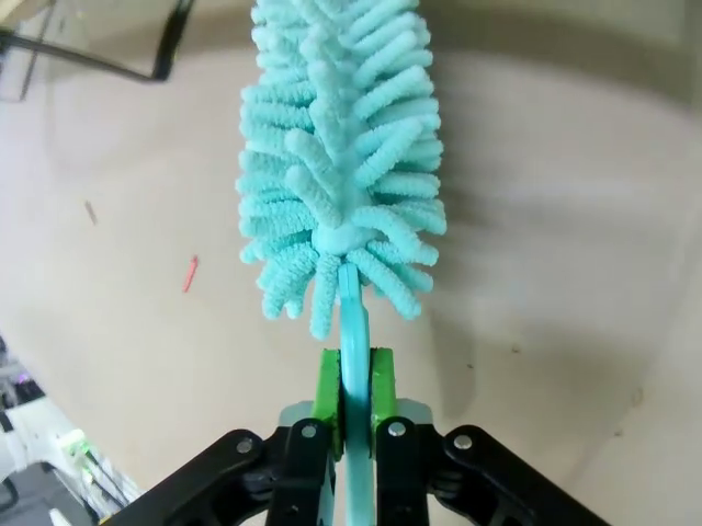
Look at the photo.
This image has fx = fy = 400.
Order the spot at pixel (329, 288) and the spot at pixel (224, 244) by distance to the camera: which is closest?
spot at pixel (329, 288)

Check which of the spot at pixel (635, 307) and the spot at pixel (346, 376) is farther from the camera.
spot at pixel (635, 307)

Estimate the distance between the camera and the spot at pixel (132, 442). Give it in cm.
35.5

